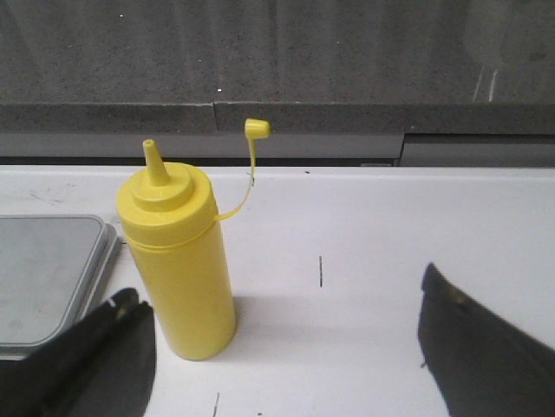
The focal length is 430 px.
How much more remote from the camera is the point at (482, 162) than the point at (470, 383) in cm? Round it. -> 45 cm
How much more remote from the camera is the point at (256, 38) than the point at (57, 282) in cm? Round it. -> 25 cm
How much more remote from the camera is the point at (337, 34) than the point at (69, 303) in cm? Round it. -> 27 cm
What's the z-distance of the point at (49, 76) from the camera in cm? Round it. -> 55 cm
